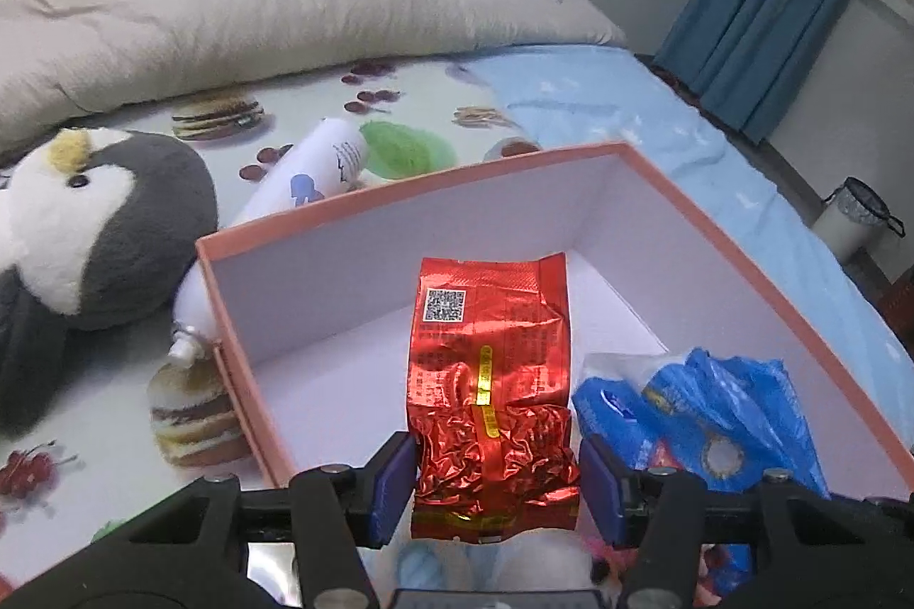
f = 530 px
Width-wise, the red foil packet at (491, 339) comes in at 0.052m.
